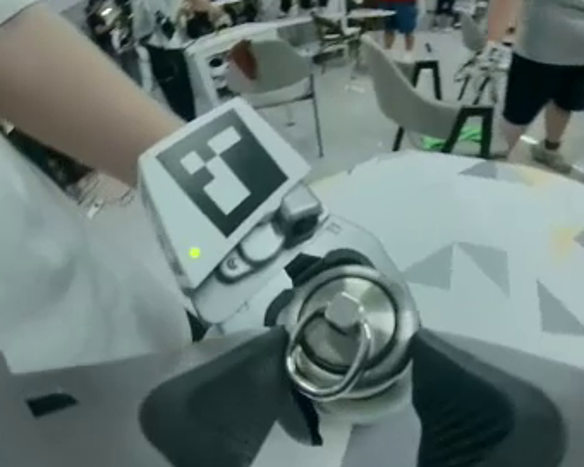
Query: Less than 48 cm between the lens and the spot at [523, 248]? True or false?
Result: True.
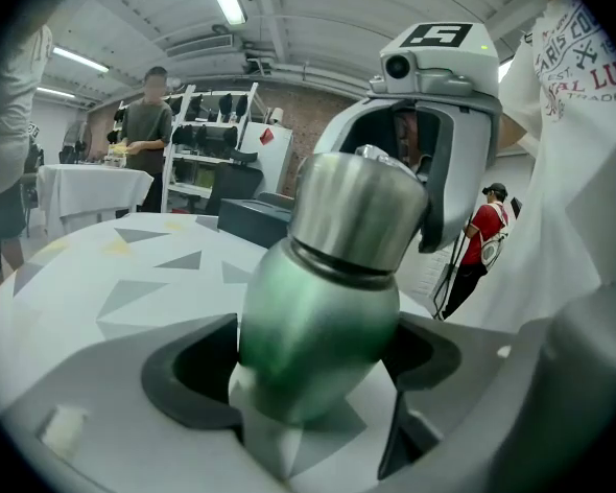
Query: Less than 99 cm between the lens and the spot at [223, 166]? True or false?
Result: False.
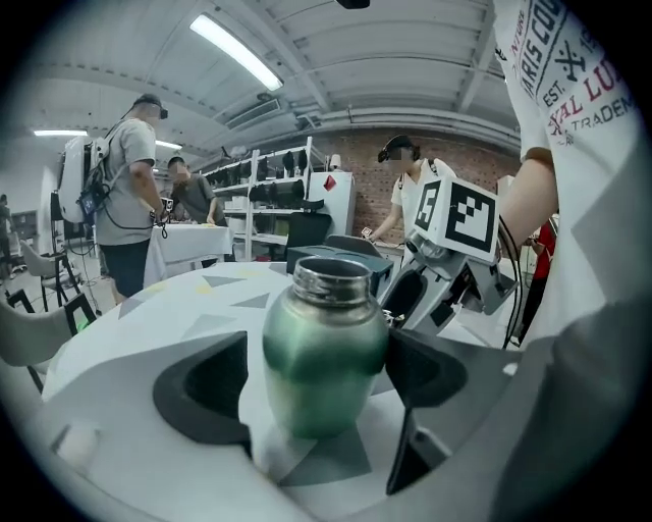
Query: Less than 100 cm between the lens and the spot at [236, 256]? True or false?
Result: False.
